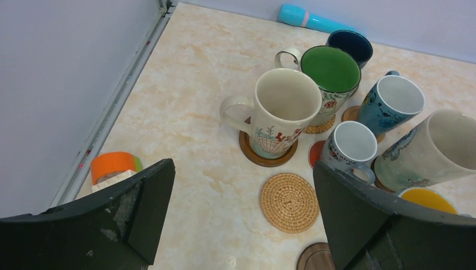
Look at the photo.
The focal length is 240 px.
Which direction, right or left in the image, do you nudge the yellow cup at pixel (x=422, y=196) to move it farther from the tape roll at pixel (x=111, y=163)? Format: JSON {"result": "right"}
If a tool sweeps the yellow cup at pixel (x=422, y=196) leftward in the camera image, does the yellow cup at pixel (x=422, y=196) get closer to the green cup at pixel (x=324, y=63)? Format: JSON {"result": "yes"}
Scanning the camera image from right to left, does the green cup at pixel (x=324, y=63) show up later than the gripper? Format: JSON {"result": "no"}
